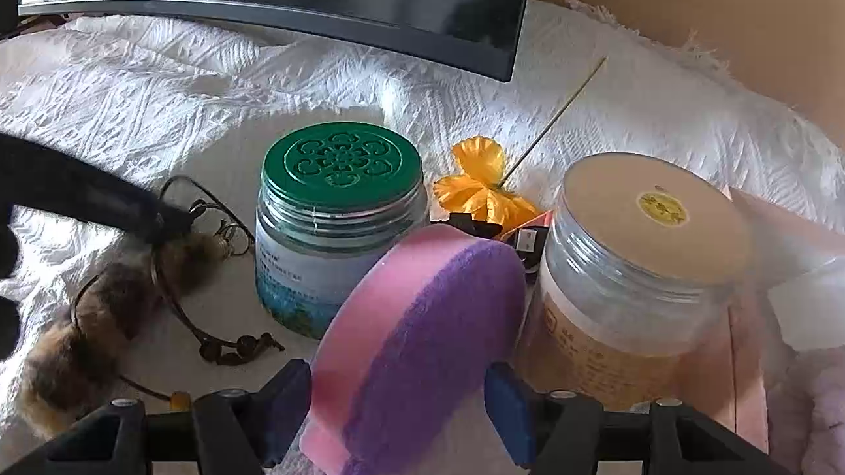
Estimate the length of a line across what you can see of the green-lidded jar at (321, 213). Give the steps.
Actual size ≈ 9.4 cm
Endpoints: (255, 287), (395, 132)
Size in pixels = √((395 - 255)² + (287 - 132)²) = 209 px
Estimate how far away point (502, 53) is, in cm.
25.9
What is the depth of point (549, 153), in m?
0.316
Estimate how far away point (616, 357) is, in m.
0.153
